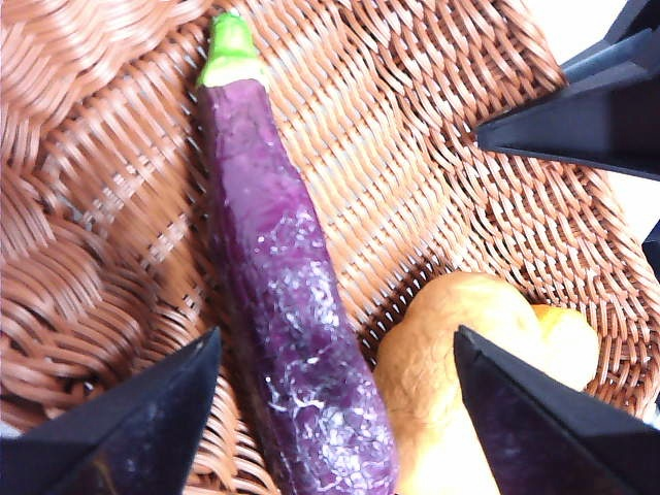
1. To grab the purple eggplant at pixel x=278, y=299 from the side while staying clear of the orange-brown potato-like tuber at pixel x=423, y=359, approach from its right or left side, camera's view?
left
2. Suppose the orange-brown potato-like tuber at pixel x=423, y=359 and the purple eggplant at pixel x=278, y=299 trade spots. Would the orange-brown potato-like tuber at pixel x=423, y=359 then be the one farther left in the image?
yes
